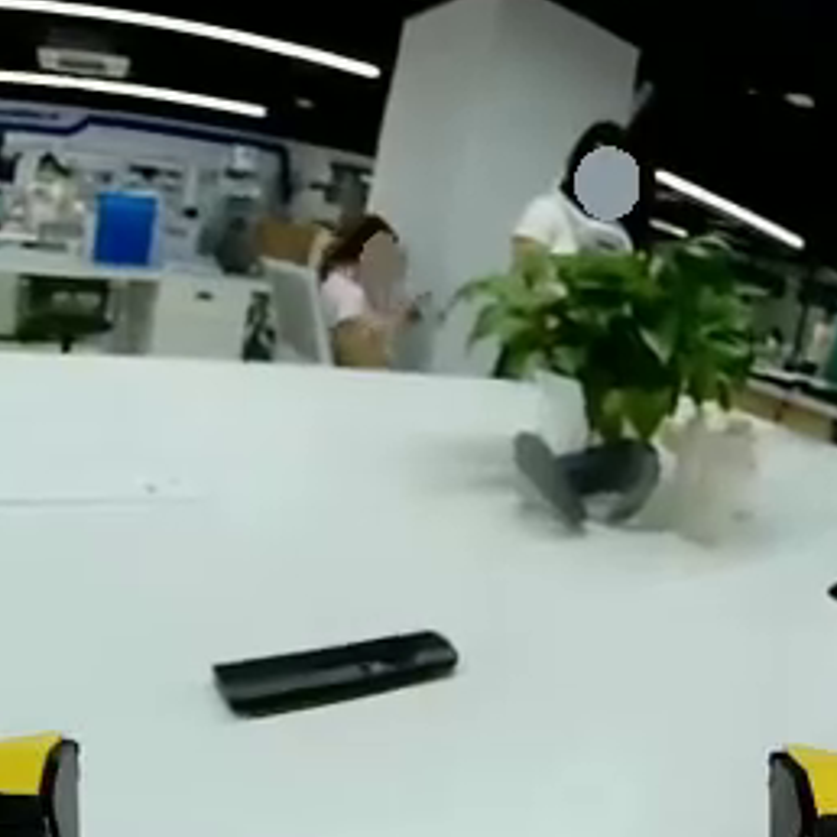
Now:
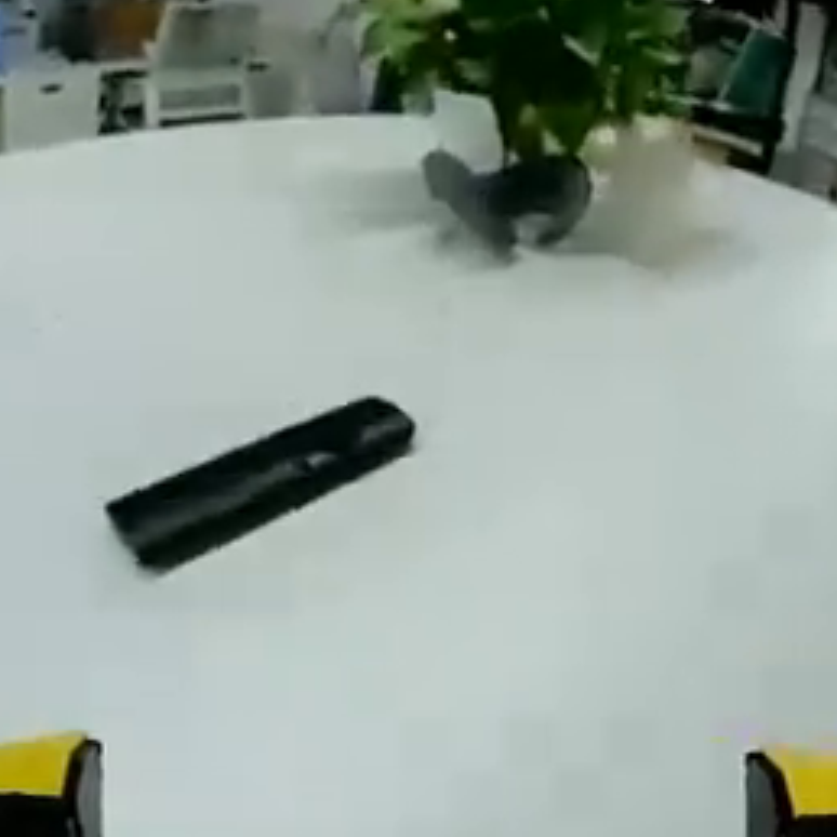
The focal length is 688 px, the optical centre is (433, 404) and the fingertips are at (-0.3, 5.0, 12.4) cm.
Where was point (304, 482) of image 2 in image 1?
[366, 681]
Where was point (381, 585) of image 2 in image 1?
[407, 765]
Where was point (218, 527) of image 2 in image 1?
[295, 698]
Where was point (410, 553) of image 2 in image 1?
[436, 747]
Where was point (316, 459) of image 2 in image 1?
[376, 667]
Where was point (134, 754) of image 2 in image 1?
out of view
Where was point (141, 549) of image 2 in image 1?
[233, 701]
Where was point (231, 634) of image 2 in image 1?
[289, 785]
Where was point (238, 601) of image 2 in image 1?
[299, 762]
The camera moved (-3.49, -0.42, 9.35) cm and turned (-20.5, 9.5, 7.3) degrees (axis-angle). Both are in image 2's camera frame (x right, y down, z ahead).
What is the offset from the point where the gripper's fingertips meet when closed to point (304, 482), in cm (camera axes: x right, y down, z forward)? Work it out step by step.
In image 1: (366, 681)
Lens distortion: too large to triangulate
Estimated depth ≈ 29.7 cm
Right of the camera = (x − centre x) × depth ÷ focal length = (304 − 433) × 29.7 ÷ 688 = -5.6 cm
Down from the camera = (y − centre y) × depth ÷ focal length = (482 − 404) × 29.7 ÷ 688 = 3.4 cm
From the fingertips = (right, down, depth) − fingertips = (-5.6, 3.4, 29.7) − (-0.3, 5.0, 12.4) = (-5.3, -1.6, 17.3) cm
Between the fingers? no
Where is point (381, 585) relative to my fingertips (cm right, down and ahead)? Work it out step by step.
In image 1: (407, 765)
Lens distortion: too large to triangulate
Estimated depth ≈ 26.3 cm
Right of the camera ≈ -2.0 cm
Down from the camera ≈ 7.1 cm
From the fingertips = (right, down, depth) − fingertips = (-2.0, 7.1, 26.3) − (-0.3, 5.0, 12.4) = (-1.7, 2.1, 13.9) cm
Between the fingers? no
